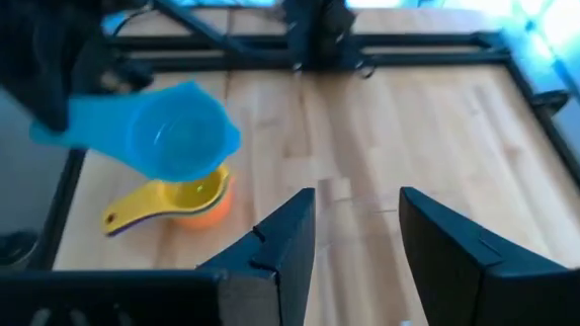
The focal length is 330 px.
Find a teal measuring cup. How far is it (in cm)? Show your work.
Pixel: (165, 130)
Edge pixels: (69, 146), (233, 126)
Size in the image = √((233 − 69)² + (146 − 126)²) = 165 px
Real size ≈ 10.5 cm
Depth = focal length × real size ÷ size in the image = 330 × 10.5 ÷ 165 = 21.0 cm
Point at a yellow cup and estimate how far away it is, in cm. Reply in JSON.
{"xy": [194, 202], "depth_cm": 39.2}
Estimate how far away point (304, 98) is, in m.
0.553
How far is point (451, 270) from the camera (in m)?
0.071
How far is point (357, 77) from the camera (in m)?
0.596
